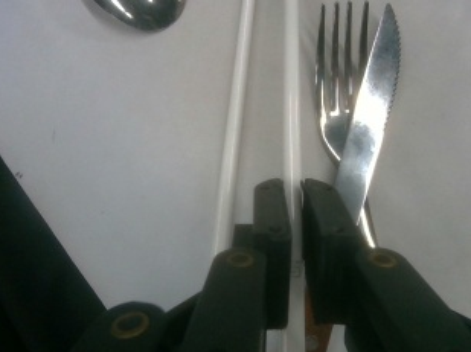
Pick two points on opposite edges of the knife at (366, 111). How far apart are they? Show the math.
Real span ≈ 1.4 cm
Edge pixels: (355, 108), (388, 117)
Apparent span = √((388 − 355)² + (117 − 108)²) = 34 px
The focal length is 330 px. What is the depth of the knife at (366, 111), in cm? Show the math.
Depth = focal length × real span / apparent span = 330 × 1.4 / 34 = 13.6 cm
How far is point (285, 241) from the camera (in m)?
0.077
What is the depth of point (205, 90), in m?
0.146
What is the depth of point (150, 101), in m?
0.145
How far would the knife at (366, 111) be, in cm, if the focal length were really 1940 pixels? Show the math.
Depth = focal length × real span / apparent span = 1940 × 1.4 / 34 = 79.9 cm
